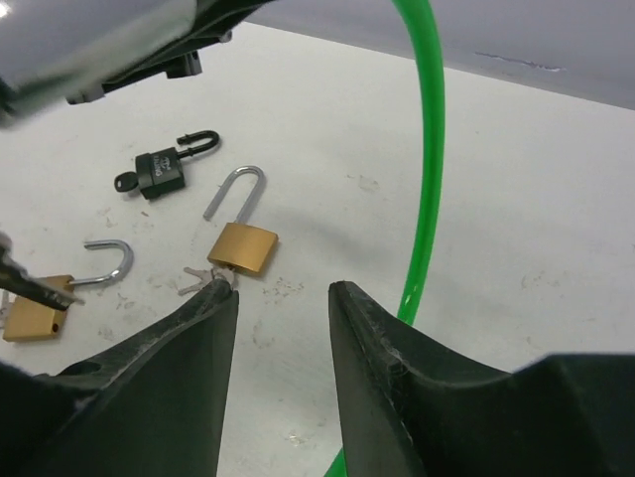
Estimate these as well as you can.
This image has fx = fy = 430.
In the direction the gripper is pointing, how far off is the brass padlock @ (244, 247)? No need to be exact. Don't use digits.

Eighteen centimetres.

How far off are the gripper fingertips from the small black padlock @ (157, 178)? No need to be exact. Don't use digits.

Thirty-seven centimetres.

Should the TCP slide left or right to align with the brass padlock @ (244, 247)?

Left.

